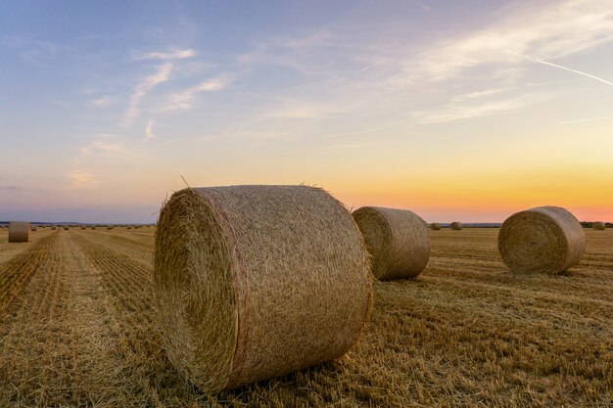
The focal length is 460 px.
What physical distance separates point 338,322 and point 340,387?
66 centimetres

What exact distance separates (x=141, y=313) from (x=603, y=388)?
21.5 ft

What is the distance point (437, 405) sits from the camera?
13.5ft

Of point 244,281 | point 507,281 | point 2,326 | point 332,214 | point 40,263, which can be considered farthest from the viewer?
point 40,263

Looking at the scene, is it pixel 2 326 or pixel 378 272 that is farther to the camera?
pixel 378 272

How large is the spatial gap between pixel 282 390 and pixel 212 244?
1.61 metres

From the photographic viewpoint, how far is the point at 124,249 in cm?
2197

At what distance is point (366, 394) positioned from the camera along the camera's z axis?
14.4 ft

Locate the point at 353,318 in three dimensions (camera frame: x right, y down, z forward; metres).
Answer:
(0.52, 1.25, 5.05)

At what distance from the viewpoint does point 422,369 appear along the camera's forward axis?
4.96 meters

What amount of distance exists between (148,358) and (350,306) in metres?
2.62

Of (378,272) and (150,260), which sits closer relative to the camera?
(378,272)

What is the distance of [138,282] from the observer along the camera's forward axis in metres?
11.2

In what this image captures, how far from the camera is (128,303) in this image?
28.2 ft

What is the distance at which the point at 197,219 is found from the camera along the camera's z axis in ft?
16.7

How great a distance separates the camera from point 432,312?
297 inches

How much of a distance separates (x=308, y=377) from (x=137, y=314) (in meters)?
4.06

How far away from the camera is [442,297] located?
29.1 ft

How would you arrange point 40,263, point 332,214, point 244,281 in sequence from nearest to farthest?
point 244,281
point 332,214
point 40,263

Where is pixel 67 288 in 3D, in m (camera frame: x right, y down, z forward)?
(-5.48, 1.93, 10.62)

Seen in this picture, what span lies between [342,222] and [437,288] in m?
5.55

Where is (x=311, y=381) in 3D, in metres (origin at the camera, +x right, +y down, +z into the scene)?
(0.05, 1.81, 4.73)
